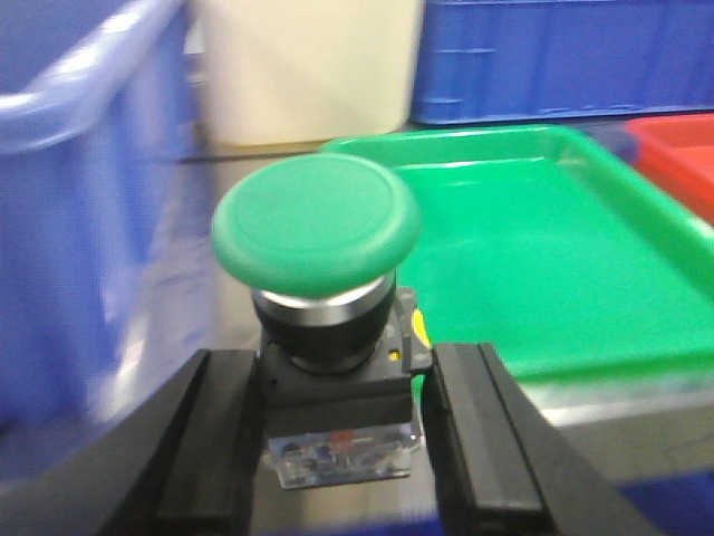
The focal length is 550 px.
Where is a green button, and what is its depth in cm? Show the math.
Position in the image: (314, 226)
Endpoints: (214, 248), (415, 203)
Apparent size = sqrt((415 - 214)^2 + (248 - 203)^2) = 206 px
Physical size: about 3.6 cm
Distance from the camera = focal length * physical size / apparent size = 550 * 3.6 / 206 = 9.6 cm
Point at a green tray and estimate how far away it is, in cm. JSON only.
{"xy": [551, 256], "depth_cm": 41.0}
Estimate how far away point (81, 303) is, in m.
0.272
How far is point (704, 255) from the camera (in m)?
0.370
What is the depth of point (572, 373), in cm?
29.2
